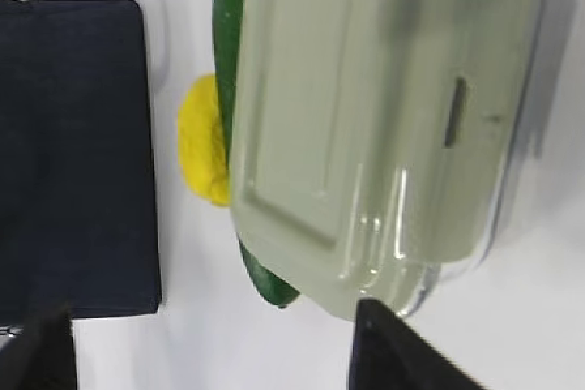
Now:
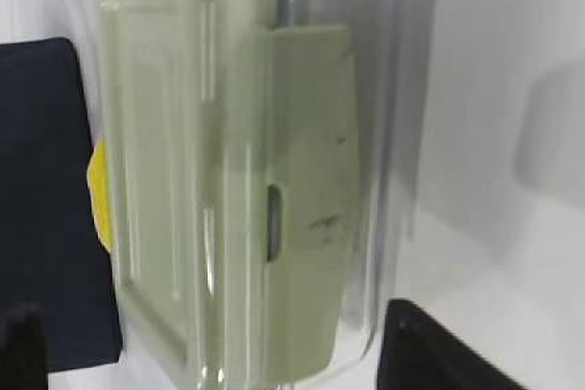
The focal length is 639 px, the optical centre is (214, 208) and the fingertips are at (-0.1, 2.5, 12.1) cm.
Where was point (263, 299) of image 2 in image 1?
[435, 181]
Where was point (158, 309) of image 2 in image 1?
[291, 212]
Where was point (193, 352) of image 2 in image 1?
[344, 240]
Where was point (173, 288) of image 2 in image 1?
[317, 188]
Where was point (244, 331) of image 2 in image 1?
[411, 211]
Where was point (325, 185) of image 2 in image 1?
[499, 86]
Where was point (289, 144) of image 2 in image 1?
[480, 42]
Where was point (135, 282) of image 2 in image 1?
[259, 192]
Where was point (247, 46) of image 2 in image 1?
out of view
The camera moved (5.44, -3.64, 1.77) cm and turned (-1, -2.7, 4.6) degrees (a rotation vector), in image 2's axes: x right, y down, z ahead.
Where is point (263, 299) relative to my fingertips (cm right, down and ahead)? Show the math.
Same point in image 1: (435, 181)
Lens distortion: small
Without the rotation = (435, 181) rotated by (1, 2.7, -4.6) degrees = (466, 150)
Shift in x = 466 - 263 = 203 px
Pixels from centre = 466 - 214 = 252 px
Depth = (focal length * move right - pixels from centre * move ahead) / shift = (639 * 5.44 - 252 * 1.77) / 203 = (3476.16 - 446.04) / 203 = 3030.12 / 203 = 14.9 cm
Right of the camera = (x - centre x) * depth / focal length = (263 - 214) * 14.9 / 639 = 1.1 cm
Down from the camera = (y - centre y) * depth / focal length = (299 - 208) * 14.9 / 639 = 2.1 cm
From the fingertips = (right, down, depth) - fingertips = (1.1, 2.1, 14.9) - (-0.1, 2.5, 12.1) = (1.2, -0.4, 2.8) cm
Between the fingers? no
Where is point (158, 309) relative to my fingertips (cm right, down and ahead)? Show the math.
Same point in image 1: (291, 212)
Lens distortion: small
Without the rotation = (291, 212) rotated by (1, 2.7, -4.6) degrees = (321, 193)
Shift in x = 321 - 158 = 163 px
Pixels from centre = 321 - 214 = 107 px
Depth = (focal length * move right - pixels from centre * move ahead) / shift = (639 * 5.44 - 107 * 1.77) / 163 = (3476.16 - 189.39) / 163 = 3286.77 / 163 = 20.2 cm
Right of the camera = (x - centre x) * depth / focal length = (158 - 214) * 20.2 / 639 = -1.8 cm
Down from the camera = (y - centre y) * depth / focal length = (309 - 208) * 20.2 / 639 = 3.2 cm
From the fingertips = (right, down, depth) - fingertips = (-1.8, 3.2, 20.2) - (-0.1, 2.5, 12.1) = (-1.7, 0.7, 8.1) cm
Between the fingers? no
